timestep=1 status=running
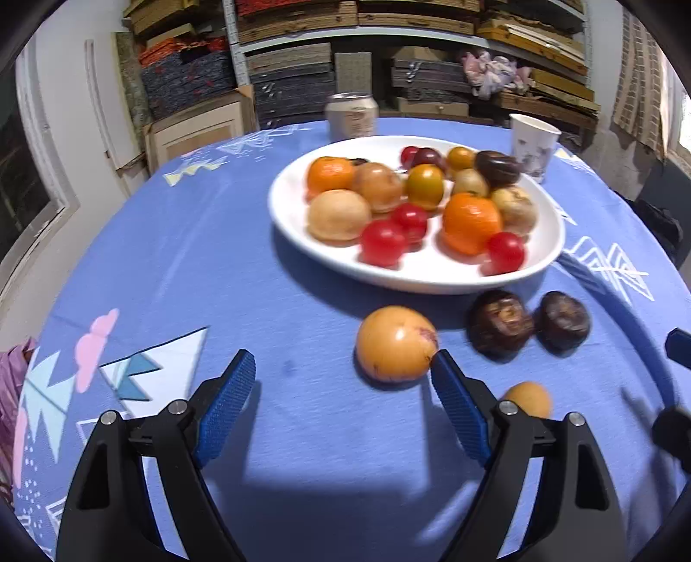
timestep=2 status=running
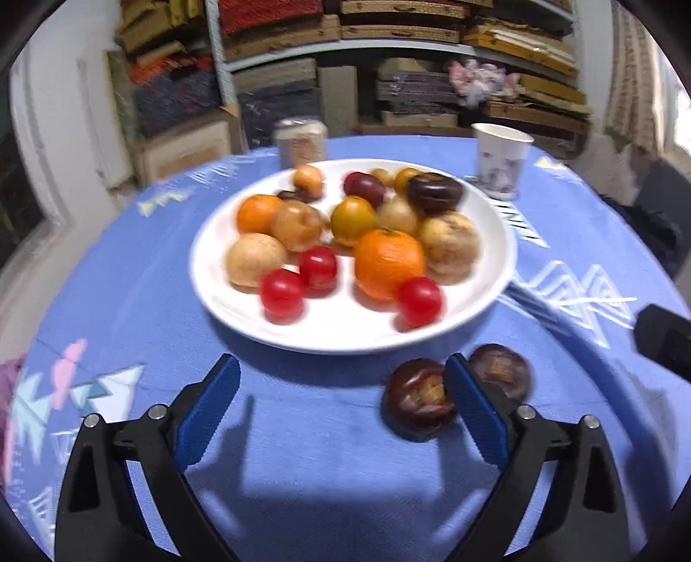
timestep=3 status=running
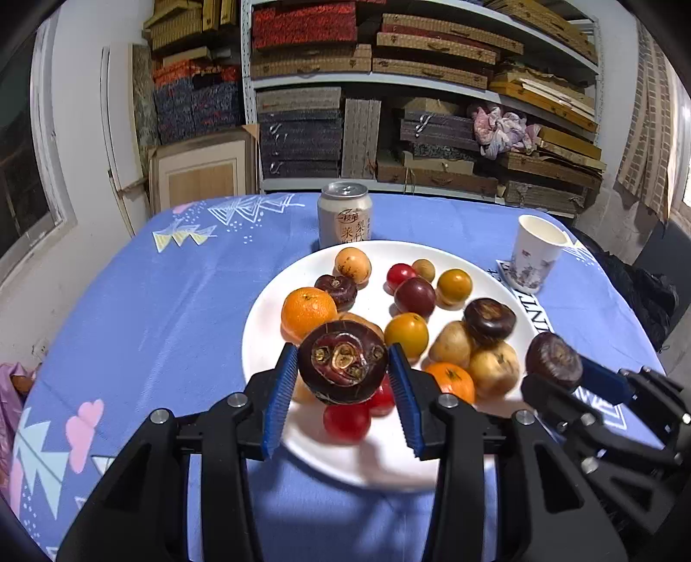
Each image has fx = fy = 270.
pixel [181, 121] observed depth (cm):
104
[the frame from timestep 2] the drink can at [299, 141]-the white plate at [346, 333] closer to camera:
white plate
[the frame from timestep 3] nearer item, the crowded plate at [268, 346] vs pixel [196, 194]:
crowded plate at [268, 346]
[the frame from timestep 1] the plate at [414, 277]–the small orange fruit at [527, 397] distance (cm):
8
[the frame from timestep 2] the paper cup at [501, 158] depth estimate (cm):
24
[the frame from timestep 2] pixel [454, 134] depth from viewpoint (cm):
106
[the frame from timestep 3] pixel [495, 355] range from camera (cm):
17
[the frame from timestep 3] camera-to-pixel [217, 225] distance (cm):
41
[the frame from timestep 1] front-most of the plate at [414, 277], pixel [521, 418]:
pixel [521, 418]
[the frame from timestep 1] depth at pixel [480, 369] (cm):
13
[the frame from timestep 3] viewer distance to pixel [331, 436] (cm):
15
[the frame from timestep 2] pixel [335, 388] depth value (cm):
14
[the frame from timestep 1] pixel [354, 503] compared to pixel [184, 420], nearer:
pixel [184, 420]
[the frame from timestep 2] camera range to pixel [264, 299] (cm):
15
